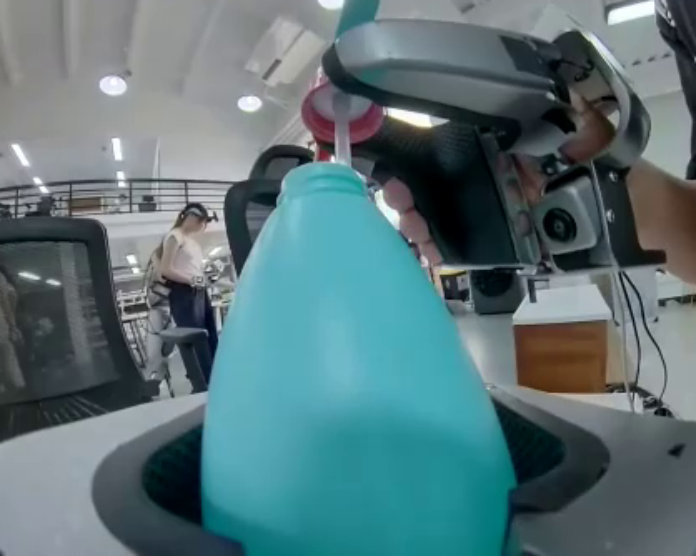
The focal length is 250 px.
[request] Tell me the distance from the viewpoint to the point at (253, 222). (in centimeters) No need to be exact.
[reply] About 64 centimeters.
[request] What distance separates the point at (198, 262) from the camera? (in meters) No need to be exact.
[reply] 1.60 meters.
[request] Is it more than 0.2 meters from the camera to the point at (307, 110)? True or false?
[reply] False.
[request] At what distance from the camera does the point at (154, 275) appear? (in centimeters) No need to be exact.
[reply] I'd say 149 centimeters.
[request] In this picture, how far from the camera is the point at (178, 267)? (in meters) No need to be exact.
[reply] Around 1.47 meters.
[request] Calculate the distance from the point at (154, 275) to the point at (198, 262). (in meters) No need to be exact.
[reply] My estimate is 0.33 meters.
